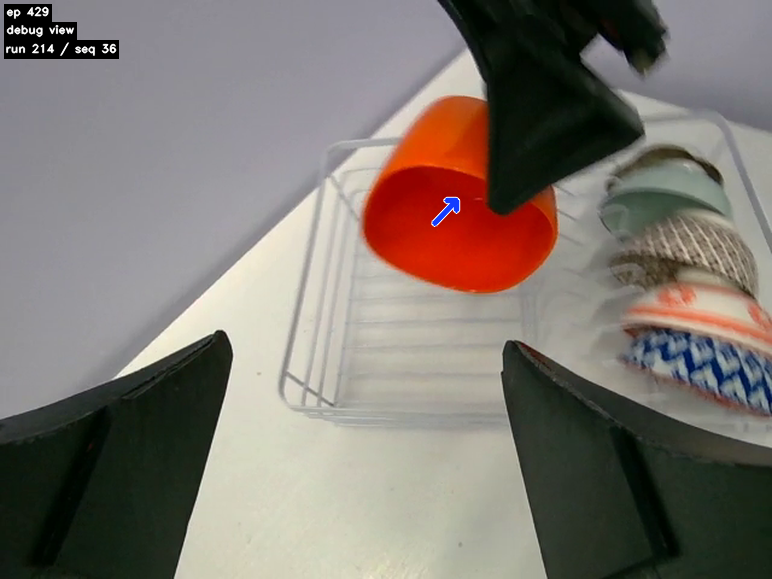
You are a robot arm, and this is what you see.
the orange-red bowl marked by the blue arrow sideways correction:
right by 5.2 cm
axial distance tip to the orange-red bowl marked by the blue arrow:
16.8 cm
